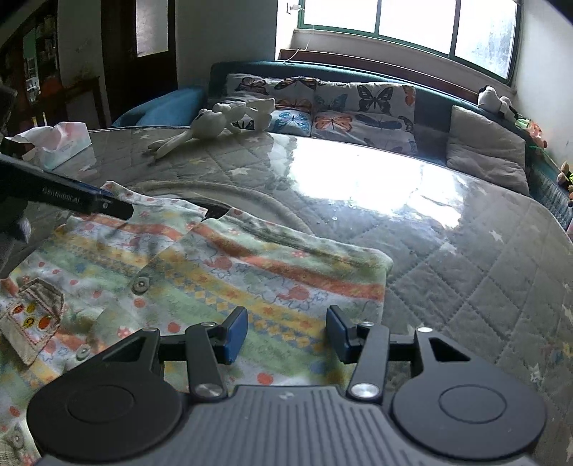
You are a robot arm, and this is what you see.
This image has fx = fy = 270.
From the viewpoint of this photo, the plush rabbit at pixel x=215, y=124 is three hundred seventy-eight millimetres away.
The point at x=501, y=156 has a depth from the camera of one thousand one hundred fifty-four millimetres.
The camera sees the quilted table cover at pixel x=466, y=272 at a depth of two hundred eight millimetres.
